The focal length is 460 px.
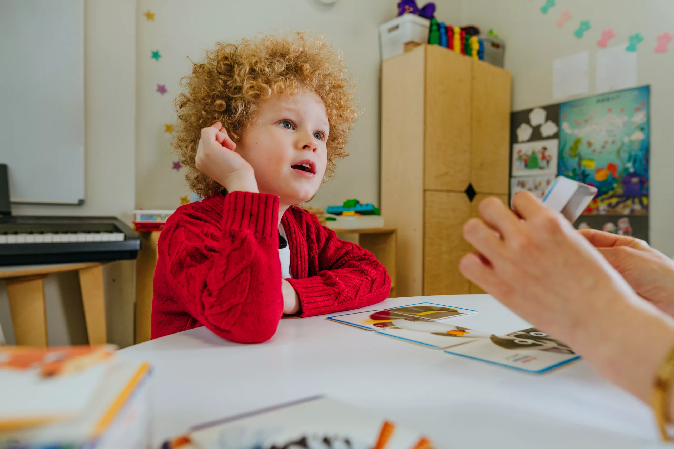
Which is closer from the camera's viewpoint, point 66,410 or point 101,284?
point 66,410

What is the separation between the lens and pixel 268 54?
1115 millimetres

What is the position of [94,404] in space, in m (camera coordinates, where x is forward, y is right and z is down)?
(0.25, -0.13, 0.10)

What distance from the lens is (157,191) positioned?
2.16 m

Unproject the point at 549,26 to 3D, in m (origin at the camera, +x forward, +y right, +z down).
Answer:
(2.90, 1.34, -1.25)

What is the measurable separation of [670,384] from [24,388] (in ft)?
1.38

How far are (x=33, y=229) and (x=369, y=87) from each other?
6.60 feet

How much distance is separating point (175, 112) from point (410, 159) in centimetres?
130

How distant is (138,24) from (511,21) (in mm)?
2365

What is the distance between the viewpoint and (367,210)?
7.87ft

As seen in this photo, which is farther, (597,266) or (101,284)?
(101,284)

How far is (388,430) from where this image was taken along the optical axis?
326 mm

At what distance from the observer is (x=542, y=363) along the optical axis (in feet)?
1.72

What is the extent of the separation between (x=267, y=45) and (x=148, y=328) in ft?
4.29

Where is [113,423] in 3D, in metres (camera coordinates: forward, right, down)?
(0.24, -0.12, 0.11)

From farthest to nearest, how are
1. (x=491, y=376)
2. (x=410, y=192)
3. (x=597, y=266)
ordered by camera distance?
(x=410, y=192)
(x=491, y=376)
(x=597, y=266)

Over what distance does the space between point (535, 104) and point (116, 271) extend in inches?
104

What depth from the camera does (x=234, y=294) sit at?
657mm

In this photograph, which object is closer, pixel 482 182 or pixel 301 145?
pixel 301 145

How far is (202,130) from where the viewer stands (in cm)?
90

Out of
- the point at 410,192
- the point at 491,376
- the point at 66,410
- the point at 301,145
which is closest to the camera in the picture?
the point at 66,410

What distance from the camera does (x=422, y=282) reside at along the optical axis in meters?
2.58

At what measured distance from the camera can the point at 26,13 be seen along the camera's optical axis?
177 centimetres
